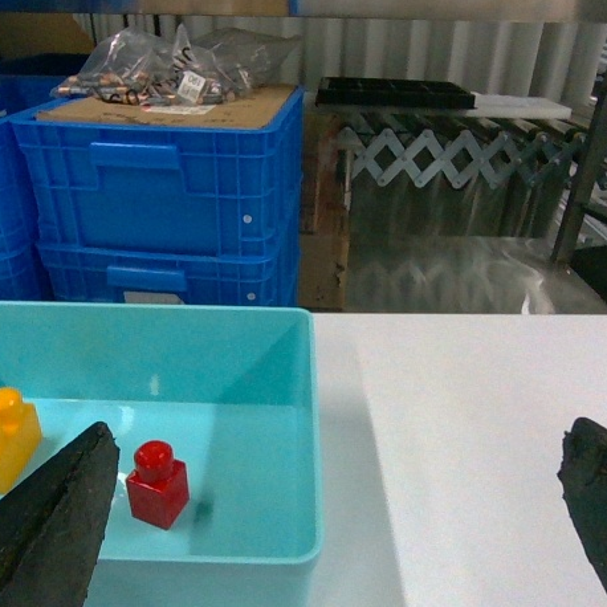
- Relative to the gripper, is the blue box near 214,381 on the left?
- yes
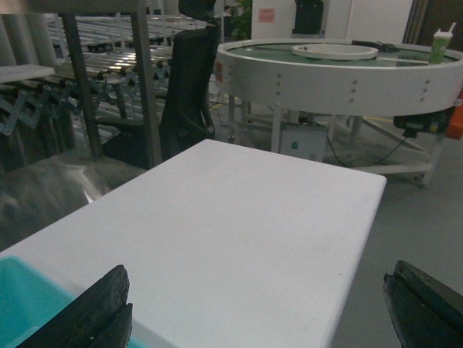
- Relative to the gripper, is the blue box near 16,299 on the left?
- yes
